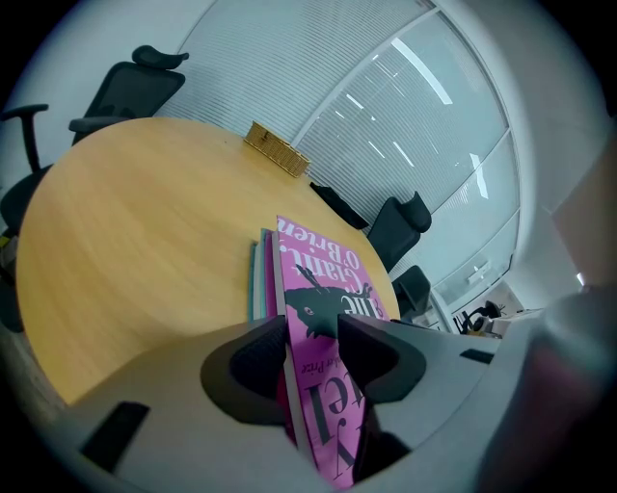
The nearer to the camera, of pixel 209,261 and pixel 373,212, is pixel 209,261.
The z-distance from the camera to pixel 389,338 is 2.2 inches.
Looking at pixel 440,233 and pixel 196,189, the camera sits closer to pixel 196,189.
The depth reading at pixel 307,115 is 24.1 inches.
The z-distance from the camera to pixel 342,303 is 4.7 inches.
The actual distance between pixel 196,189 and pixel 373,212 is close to 38.8 inches.
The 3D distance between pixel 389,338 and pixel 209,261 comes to 6.6 inches.
